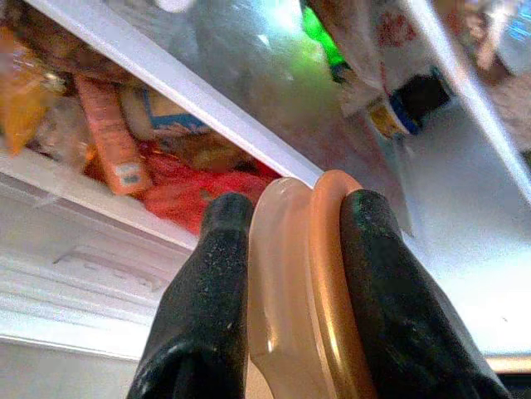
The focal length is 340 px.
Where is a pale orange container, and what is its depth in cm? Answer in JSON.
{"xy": [124, 169], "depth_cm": 39.1}
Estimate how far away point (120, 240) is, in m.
0.491
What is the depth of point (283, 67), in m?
0.460
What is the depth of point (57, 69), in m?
0.332
